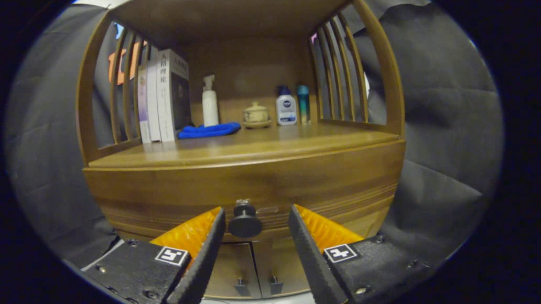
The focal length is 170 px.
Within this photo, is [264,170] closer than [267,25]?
Yes

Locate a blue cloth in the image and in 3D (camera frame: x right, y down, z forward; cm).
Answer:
(208,130), at (-15.4, -6.0, 40.3)

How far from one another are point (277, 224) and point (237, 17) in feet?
1.821

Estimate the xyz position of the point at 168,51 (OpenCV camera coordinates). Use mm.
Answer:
(-256, -293, 295)

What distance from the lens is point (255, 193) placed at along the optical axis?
0.626 ft

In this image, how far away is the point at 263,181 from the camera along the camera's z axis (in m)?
0.188

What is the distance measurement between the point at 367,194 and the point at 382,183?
1.51 inches

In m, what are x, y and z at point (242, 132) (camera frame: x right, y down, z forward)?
(-0.069, -0.056, 0.414)

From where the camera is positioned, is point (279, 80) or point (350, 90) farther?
point (279, 80)

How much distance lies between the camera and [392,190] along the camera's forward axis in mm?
247

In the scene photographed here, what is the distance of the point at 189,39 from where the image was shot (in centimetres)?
38.6

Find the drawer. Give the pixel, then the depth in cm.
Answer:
(251, 189), 18.9 cm

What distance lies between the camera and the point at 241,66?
502 millimetres

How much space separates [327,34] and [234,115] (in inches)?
17.05

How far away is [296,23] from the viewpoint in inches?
14.52

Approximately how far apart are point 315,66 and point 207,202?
1.807 ft

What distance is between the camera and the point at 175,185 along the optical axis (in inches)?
6.76

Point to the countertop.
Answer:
[251, 147]

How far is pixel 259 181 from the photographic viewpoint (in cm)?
18.7

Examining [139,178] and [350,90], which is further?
[350,90]
